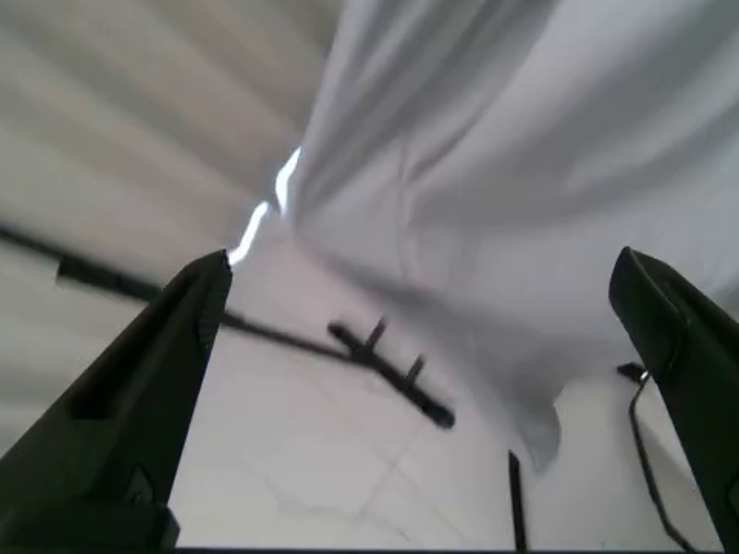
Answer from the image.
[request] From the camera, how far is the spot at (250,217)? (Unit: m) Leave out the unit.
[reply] 1.52
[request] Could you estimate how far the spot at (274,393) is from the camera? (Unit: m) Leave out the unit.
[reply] 1.30
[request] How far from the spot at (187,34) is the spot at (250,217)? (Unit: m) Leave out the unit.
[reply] 0.53
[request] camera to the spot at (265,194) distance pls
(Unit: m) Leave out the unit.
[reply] 1.52
